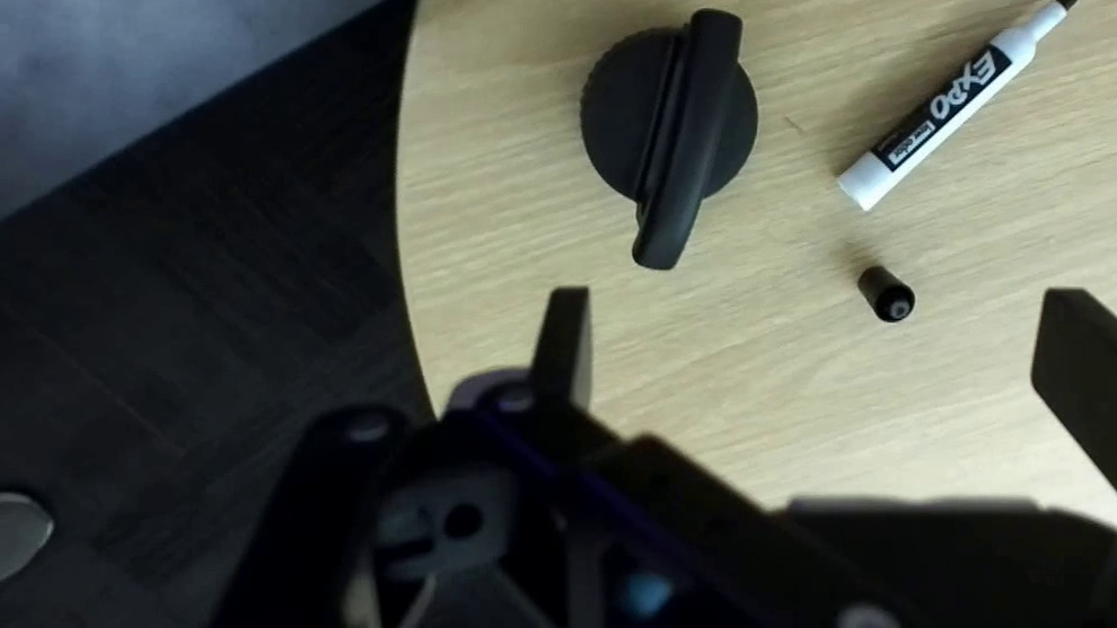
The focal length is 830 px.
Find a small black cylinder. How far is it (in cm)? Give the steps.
Pixel: (887, 291)
Opposite edges: (863, 273), (907, 316)
Span in pixels = √((907 − 863)² + (316 − 273)²) = 62 px
Real span ≈ 2.6 cm
Distance = focal length × real span ÷ span in pixels = 830 × 2.6 ÷ 62 = 34.8 cm
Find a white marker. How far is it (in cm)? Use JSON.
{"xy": [887, 164], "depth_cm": 33.8}
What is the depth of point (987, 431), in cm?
41.3
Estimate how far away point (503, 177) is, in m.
0.337
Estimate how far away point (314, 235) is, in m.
1.098
